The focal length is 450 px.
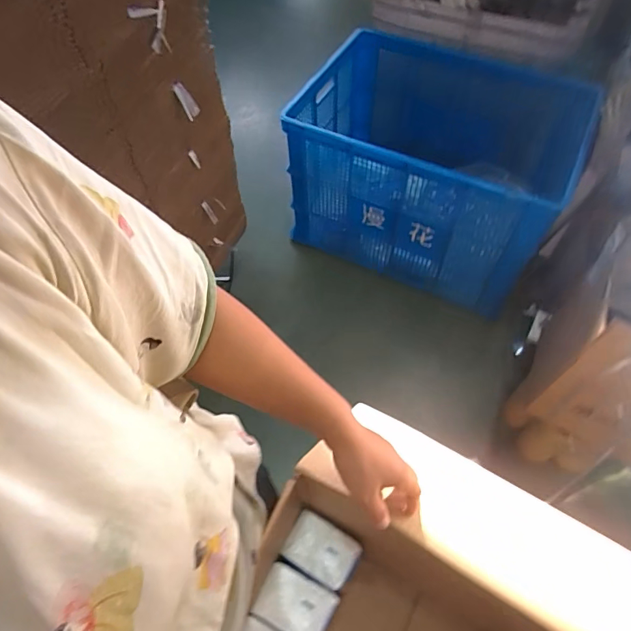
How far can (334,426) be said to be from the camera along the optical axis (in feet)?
1.28

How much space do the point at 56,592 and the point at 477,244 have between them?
52.23 inches

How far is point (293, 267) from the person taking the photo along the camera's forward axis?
1.63 metres

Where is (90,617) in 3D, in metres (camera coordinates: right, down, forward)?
(-0.086, 0.116, 0.172)

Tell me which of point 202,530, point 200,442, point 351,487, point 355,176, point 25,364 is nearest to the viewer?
point 25,364

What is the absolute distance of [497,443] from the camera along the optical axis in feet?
4.04

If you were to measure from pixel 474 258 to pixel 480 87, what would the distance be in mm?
549

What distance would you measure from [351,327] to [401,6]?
100.7 cm

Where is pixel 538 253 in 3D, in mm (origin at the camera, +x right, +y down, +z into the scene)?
(682, -190, 1373)

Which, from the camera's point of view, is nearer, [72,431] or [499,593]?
[72,431]

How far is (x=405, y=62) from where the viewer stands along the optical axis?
4.711 feet

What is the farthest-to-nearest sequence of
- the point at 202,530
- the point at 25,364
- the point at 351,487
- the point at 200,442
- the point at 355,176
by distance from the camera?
the point at 355,176 > the point at 351,487 > the point at 200,442 > the point at 202,530 > the point at 25,364

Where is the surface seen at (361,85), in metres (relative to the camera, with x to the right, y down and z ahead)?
(0.154, -0.773, 1.508)

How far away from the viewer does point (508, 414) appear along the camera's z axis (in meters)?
1.24

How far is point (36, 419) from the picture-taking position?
16.6cm

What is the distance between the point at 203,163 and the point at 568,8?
109.1cm

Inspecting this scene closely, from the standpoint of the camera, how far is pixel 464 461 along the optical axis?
1.919 feet

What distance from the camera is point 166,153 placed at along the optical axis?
926mm

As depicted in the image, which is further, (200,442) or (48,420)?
(200,442)

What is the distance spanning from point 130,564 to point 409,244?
1304 mm

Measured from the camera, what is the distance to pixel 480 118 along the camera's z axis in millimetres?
1478

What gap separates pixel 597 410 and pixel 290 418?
79.9cm

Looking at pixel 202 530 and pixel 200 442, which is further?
pixel 200 442
